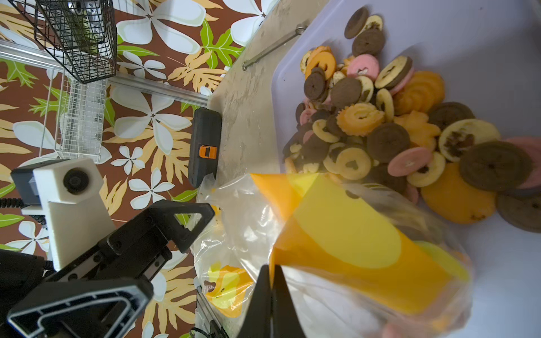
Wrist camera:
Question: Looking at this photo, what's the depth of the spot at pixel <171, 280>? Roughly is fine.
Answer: It's 72 cm away.

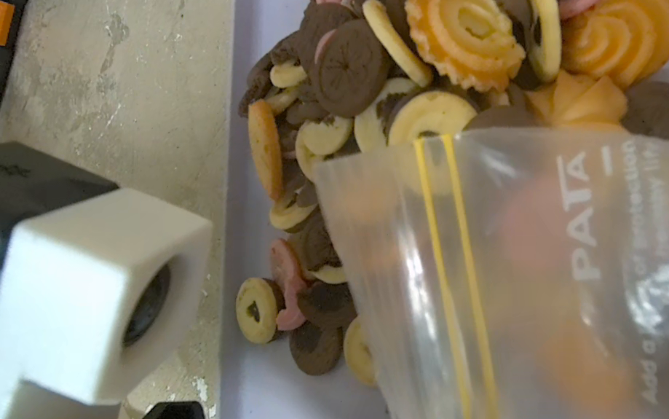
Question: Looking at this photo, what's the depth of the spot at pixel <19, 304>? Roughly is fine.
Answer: It's 9 cm away.

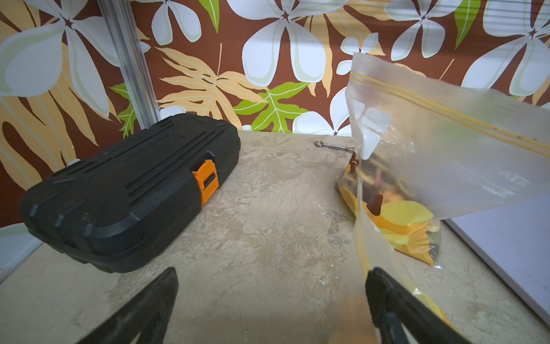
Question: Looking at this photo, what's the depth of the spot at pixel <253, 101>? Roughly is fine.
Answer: It's 47 cm away.

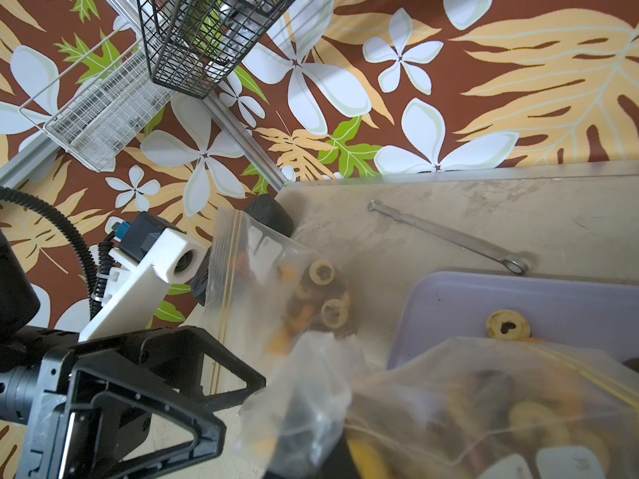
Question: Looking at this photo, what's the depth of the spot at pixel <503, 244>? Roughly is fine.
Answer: It's 29 cm away.

